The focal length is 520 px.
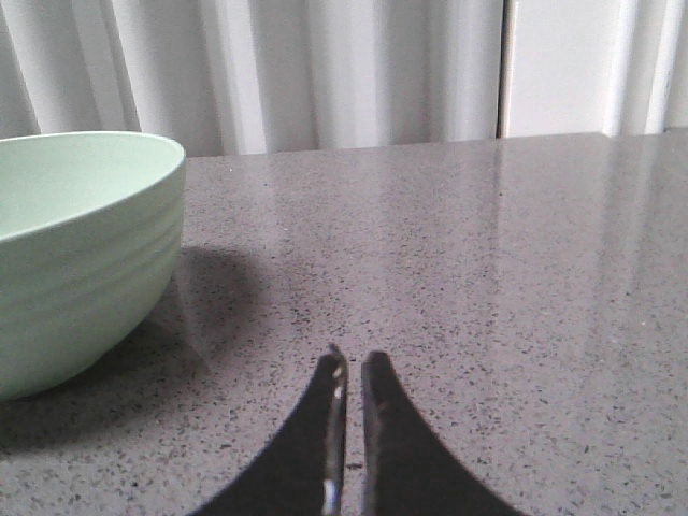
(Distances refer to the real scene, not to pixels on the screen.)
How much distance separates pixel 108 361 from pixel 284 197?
25.8cm

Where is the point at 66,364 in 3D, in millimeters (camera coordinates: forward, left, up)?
(229, 122, -51)

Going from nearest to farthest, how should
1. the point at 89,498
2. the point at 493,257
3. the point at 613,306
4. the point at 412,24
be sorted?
1. the point at 89,498
2. the point at 613,306
3. the point at 493,257
4. the point at 412,24

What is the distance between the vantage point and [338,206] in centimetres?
46.8

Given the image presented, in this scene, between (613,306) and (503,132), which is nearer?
(613,306)

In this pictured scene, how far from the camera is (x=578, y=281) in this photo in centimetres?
32.1

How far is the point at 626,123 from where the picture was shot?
24.04 inches

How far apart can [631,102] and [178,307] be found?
545 mm

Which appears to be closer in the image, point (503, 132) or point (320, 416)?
point (320, 416)

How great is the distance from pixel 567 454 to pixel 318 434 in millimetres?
159

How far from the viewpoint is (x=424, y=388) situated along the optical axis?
0.241 m

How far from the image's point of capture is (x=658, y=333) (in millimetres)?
267

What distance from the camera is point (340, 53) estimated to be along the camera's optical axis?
622 mm

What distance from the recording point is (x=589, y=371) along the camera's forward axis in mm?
245

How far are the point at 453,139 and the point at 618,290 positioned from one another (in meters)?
0.385

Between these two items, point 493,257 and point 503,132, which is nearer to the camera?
point 493,257

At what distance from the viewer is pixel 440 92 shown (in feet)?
2.101

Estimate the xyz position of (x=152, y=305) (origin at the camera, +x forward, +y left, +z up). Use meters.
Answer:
(0.264, 0.098, -0.030)

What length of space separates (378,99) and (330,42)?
0.086m

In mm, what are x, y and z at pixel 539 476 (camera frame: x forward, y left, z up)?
(194, -70, -84)

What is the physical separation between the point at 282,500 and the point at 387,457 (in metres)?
0.016

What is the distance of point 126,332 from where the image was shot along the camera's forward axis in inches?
9.95

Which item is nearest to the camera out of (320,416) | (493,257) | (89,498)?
(320,416)
